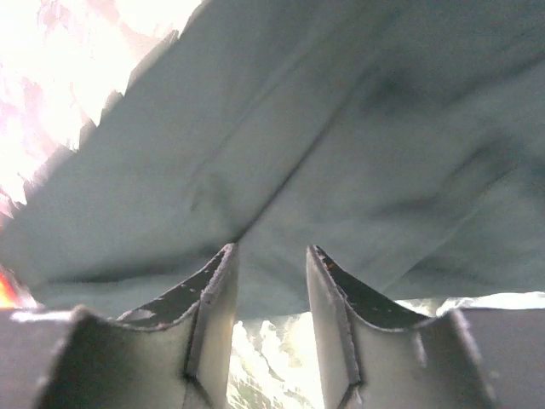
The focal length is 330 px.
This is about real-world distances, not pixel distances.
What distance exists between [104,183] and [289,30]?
23.9 centimetres

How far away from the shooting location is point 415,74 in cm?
19.6

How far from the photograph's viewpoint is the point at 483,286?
255 mm

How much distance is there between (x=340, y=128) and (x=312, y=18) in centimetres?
7.0

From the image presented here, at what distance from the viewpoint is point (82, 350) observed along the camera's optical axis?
1.42 inches

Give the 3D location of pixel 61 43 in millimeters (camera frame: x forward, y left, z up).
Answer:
(267, 174, 134)

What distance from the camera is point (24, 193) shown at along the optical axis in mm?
392

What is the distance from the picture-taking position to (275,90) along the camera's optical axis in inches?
8.96

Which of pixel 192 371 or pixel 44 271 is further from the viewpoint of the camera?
pixel 44 271

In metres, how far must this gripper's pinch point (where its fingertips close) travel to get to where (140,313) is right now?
0.078

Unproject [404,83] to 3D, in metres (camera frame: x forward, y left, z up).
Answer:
(0.200, -0.078, 0.076)

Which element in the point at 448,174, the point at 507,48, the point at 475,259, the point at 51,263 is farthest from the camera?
the point at 51,263

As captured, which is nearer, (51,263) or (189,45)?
(189,45)

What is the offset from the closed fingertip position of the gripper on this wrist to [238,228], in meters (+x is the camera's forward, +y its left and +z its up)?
(0.158, 0.032, 0.000)

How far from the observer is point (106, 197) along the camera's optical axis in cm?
34.4

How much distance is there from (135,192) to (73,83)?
0.356 ft

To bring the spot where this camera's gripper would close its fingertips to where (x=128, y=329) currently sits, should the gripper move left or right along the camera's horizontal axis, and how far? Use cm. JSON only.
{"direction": "left", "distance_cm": 1.7}

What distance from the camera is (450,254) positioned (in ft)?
0.821

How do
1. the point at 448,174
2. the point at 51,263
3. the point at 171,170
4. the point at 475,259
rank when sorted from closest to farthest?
the point at 448,174
the point at 475,259
the point at 171,170
the point at 51,263

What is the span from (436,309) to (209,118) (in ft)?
0.804

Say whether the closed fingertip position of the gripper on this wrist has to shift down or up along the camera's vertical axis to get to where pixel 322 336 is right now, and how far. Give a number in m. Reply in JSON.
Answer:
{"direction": "down", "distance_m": 0.021}

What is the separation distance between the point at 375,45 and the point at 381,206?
111 mm

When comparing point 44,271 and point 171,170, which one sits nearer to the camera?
point 171,170

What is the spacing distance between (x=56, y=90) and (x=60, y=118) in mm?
27

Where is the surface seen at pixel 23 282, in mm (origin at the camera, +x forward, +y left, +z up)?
(517, 396, -117)

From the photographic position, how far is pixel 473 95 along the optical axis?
19.2cm

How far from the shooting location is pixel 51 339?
0.107 ft
